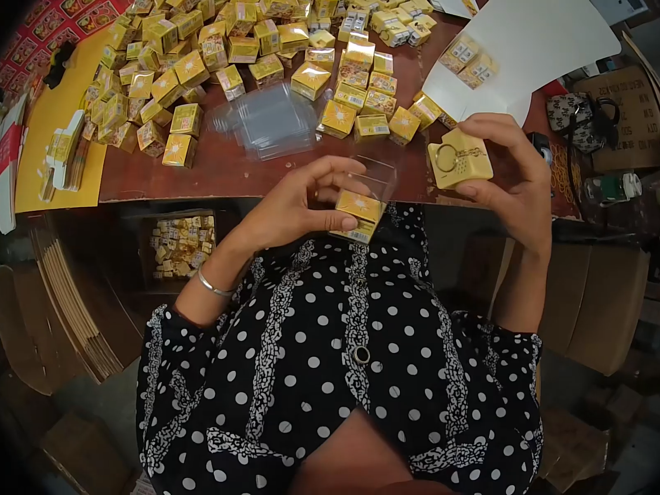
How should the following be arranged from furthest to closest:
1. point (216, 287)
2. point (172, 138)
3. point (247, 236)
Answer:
point (172, 138) > point (216, 287) > point (247, 236)

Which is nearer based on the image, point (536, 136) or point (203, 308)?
point (203, 308)

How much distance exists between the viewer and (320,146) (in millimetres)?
394

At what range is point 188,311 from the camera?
0.996ft

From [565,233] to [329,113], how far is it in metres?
1.461

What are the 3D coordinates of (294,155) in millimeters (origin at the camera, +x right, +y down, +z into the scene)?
(-59, -146, 390)

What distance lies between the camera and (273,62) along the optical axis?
339mm

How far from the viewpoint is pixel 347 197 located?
296 millimetres

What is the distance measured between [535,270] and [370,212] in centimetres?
21.0

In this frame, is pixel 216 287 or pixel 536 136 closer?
pixel 216 287

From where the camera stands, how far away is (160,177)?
1.210ft

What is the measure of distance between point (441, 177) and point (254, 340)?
0.222 meters

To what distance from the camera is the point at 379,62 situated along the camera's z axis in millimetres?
343

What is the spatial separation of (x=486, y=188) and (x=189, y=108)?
43.7cm

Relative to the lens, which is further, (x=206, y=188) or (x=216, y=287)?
(x=206, y=188)

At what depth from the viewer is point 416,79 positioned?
401 millimetres

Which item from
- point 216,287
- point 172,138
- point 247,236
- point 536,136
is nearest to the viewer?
point 247,236

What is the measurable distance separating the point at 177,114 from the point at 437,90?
1.606 feet

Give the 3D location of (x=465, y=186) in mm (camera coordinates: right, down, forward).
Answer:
(110, -49, 183)

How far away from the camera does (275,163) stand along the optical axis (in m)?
0.388

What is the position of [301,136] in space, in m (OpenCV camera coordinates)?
(-0.049, -0.179, 0.384)

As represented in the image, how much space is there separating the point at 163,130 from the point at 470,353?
0.567 meters

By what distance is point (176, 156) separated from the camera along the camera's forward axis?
33.7 cm
